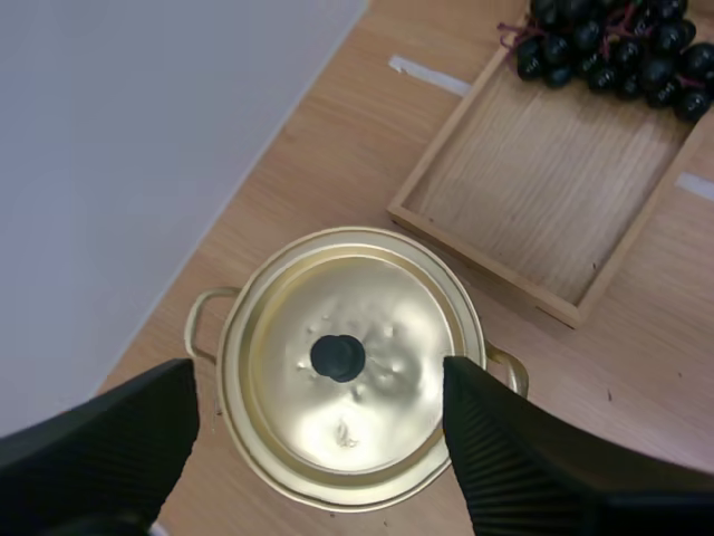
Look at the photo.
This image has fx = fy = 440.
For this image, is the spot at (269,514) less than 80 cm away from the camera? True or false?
True
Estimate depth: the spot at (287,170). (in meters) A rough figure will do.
About 0.40 m
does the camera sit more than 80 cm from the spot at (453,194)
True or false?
False
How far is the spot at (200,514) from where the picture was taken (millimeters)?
About 339 mm
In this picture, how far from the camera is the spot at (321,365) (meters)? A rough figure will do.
About 0.24 m
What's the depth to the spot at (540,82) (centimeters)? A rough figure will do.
About 34 cm
